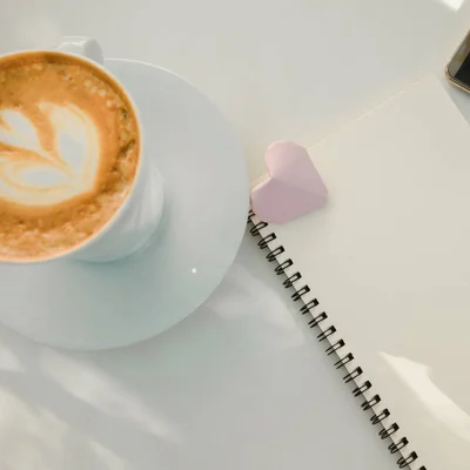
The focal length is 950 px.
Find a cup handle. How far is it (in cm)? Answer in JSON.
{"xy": [81, 47], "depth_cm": 38.5}
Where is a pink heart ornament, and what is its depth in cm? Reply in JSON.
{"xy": [288, 185], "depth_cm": 44.6}
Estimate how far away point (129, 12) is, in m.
0.47
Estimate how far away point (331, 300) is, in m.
0.45
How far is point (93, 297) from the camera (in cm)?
42.4
